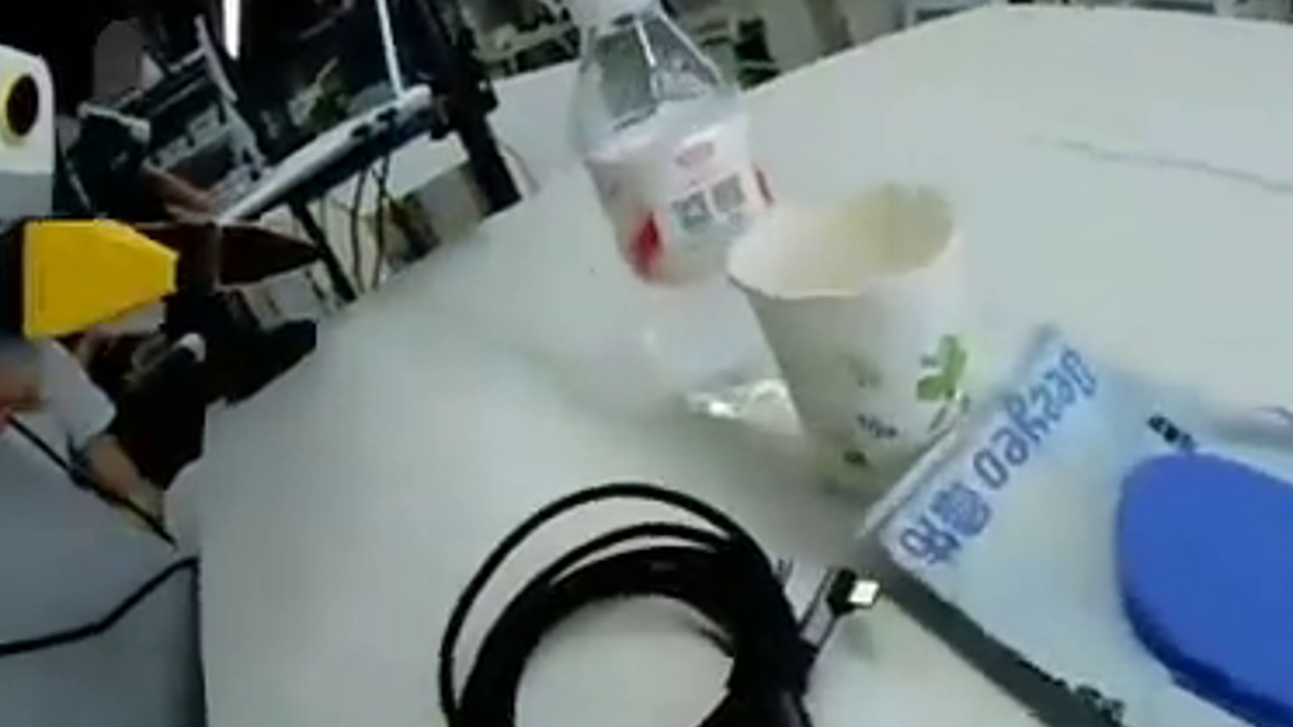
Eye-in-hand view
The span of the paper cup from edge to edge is 0.05 m.
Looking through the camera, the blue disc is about 0.14 m away.
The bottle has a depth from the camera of 0.22 m.
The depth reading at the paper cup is 0.22 m.
